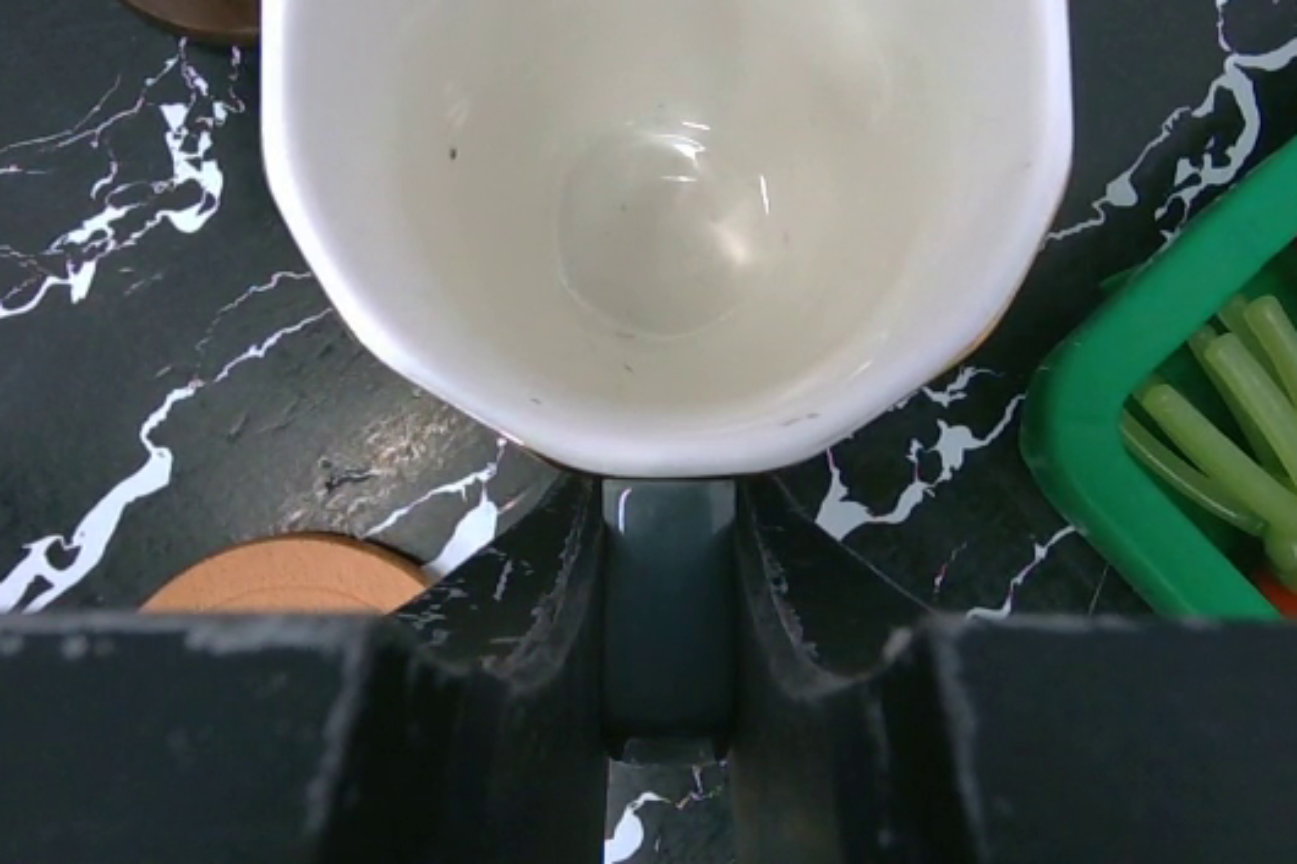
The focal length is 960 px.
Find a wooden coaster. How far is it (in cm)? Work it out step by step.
Pixel: (299, 573)
Edges: (185, 572), (422, 574)
Apparent span = √((422 - 185)² + (574 - 572)²) = 237 px
Actual span ≈ 5.0 cm
Depth = focal length · actual span / apparent span = 960 · 5.0 / 237 = 20.3 cm
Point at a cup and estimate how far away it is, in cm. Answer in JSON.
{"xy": [664, 47], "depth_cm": 15.6}
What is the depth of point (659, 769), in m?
0.200
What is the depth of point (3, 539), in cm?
20.8
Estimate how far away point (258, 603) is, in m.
0.199
